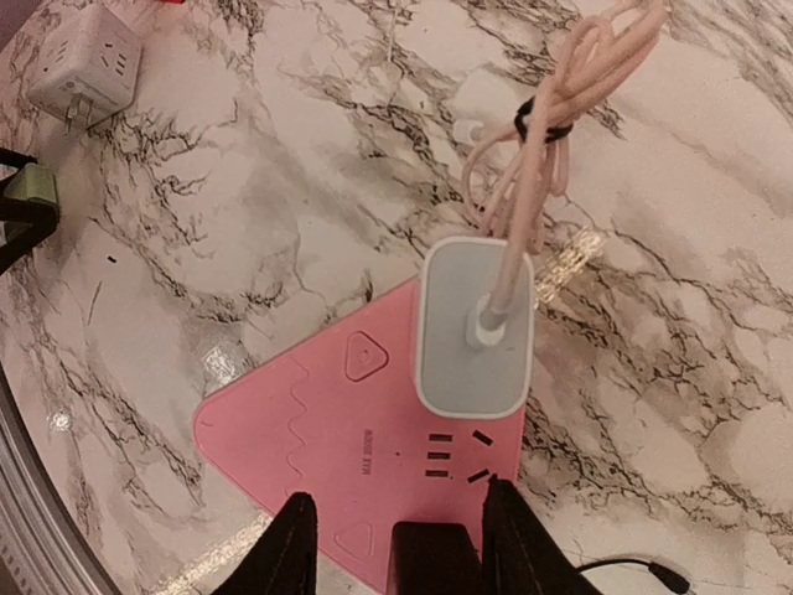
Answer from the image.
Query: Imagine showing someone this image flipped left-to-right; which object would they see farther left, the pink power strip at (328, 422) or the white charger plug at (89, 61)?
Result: The pink power strip
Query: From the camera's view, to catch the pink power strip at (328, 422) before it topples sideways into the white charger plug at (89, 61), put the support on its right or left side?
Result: Left
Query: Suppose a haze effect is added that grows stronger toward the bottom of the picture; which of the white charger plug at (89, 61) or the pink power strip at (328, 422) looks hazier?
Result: The pink power strip
